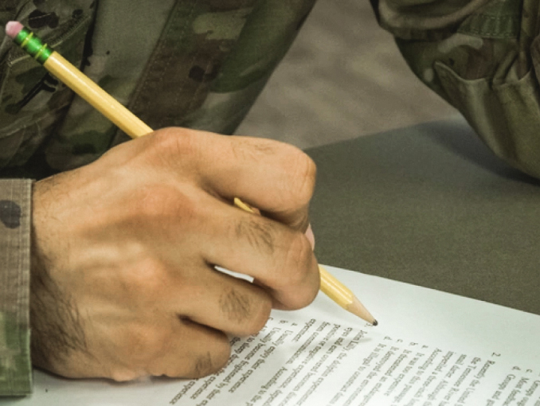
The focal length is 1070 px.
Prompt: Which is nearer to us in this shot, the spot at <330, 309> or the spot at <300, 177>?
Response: spot at <300, 177>

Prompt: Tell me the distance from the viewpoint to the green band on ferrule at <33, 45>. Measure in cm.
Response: 38.3

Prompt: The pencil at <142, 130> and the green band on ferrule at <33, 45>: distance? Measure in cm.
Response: 4.9

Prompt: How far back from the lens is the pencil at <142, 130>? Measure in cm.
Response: 39.4

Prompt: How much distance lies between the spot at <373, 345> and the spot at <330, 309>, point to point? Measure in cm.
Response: 3.2

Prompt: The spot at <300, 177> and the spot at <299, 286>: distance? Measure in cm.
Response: 4.0

